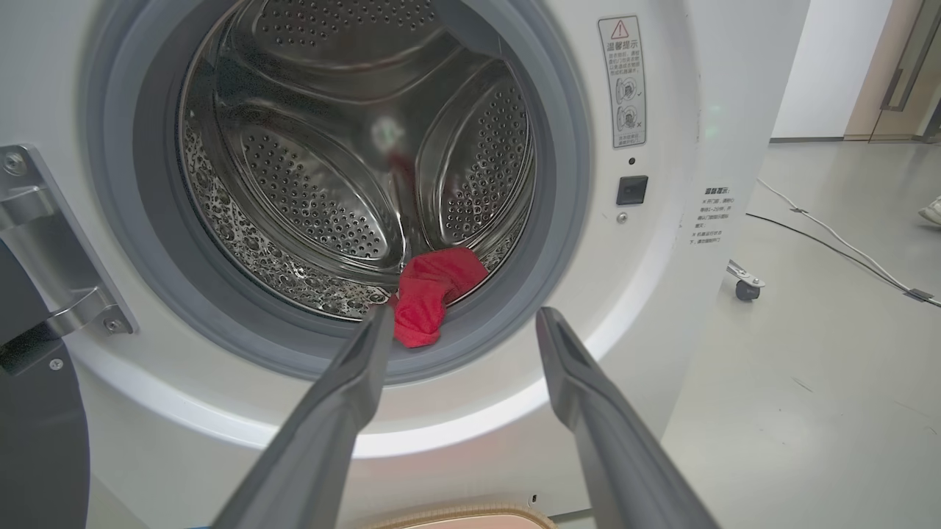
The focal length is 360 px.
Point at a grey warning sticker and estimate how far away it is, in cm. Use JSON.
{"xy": [622, 81], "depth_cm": 19.5}
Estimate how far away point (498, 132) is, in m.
0.546
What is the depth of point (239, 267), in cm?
29.9
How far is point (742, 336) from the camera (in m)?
0.811
